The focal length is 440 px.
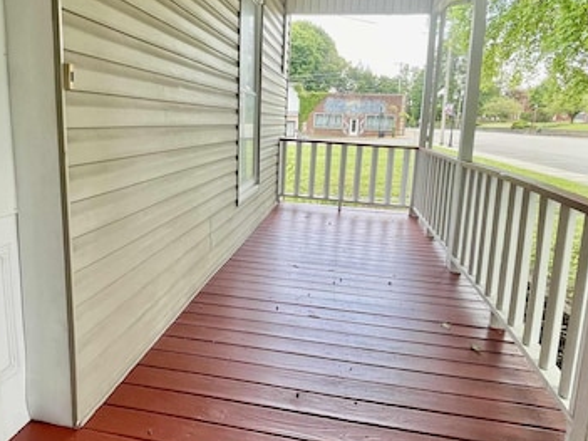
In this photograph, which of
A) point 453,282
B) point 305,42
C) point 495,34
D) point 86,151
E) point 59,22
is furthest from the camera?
point 305,42

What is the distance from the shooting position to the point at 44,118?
4.42 ft

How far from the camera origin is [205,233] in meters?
3.03

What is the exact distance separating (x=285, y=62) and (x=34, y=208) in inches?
194

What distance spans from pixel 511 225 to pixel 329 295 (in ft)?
3.90

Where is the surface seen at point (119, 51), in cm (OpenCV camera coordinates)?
(-70, -68, 169)

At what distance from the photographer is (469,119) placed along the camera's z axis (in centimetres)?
342

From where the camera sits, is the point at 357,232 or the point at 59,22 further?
the point at 357,232

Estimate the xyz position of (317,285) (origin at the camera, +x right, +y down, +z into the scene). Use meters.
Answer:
(0.16, 0.45, 3.19)

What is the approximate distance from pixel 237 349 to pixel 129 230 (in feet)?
2.71

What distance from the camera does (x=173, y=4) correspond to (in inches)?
85.3

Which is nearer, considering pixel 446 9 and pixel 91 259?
pixel 91 259

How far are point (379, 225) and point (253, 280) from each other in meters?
2.32

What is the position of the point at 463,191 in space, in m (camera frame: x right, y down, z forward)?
(1.28, -0.23, 3.45)

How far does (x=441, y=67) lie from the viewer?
18.2 ft

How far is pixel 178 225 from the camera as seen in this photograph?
250 cm

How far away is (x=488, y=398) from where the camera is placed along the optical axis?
6.63ft

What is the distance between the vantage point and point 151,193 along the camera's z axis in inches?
83.1

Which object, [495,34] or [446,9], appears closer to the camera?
[446,9]

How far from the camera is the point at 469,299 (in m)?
3.11

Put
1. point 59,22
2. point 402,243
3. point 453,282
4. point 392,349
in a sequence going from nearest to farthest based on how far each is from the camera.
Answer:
1. point 59,22
2. point 392,349
3. point 453,282
4. point 402,243

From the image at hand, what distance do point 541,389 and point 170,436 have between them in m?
1.63

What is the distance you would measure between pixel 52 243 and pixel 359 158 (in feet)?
15.0
